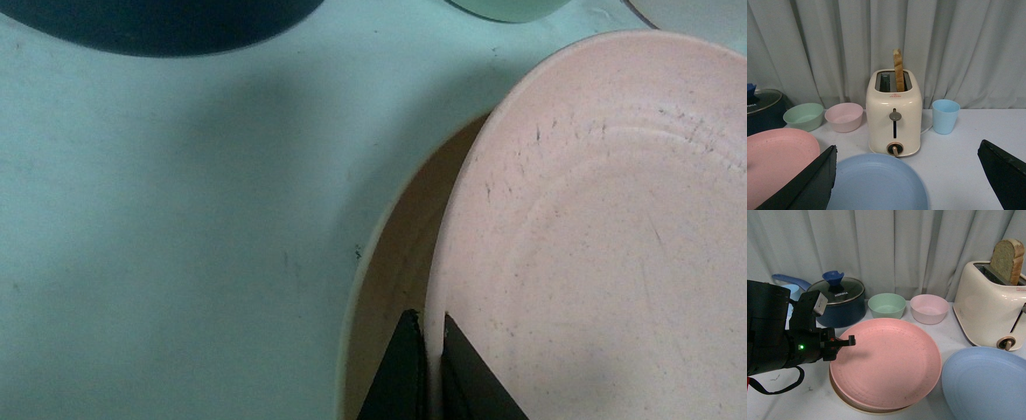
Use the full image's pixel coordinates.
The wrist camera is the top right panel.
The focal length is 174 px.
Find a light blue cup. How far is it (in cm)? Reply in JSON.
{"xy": [946, 116], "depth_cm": 46.4}
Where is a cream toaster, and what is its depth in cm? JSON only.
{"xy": [894, 118], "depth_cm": 34.1}
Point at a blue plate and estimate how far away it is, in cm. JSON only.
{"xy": [877, 183], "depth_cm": 36.6}
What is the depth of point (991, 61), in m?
0.520
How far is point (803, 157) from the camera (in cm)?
43.3
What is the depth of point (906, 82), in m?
0.435
